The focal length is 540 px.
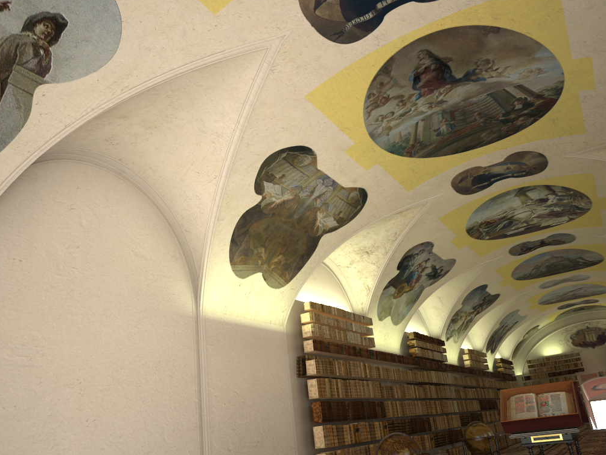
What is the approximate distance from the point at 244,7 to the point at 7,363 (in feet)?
19.3

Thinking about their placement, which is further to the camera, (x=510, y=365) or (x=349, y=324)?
(x=510, y=365)

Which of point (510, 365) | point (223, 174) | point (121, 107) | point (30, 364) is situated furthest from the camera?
point (510, 365)

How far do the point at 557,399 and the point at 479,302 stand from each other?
16523 mm

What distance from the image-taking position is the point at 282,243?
12407 mm

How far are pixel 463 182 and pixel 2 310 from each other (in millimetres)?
11227

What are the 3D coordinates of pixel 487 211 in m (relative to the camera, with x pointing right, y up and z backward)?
(5.70, 0.50, -16.56)

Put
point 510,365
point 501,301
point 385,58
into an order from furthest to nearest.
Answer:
point 510,365
point 501,301
point 385,58

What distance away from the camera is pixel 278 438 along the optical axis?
38.7 ft

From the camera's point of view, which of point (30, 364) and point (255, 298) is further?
point (255, 298)

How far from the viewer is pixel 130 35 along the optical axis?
7.27 metres

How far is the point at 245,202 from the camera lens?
10.9 meters

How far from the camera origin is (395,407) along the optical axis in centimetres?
1658

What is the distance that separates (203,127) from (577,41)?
6.46 metres

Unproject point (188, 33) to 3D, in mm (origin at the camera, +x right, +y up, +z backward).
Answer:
(-1619, 2741, -7636)

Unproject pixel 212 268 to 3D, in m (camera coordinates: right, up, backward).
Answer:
(-1.86, -0.84, -10.92)

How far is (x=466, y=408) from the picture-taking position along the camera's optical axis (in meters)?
23.4

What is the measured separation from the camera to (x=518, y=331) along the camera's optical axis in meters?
35.6

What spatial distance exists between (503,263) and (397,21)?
15.7 metres

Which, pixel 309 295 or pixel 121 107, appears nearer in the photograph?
pixel 121 107

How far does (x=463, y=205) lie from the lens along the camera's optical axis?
15.7 m

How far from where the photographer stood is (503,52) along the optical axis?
9.40 m

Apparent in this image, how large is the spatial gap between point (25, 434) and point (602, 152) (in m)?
13.2
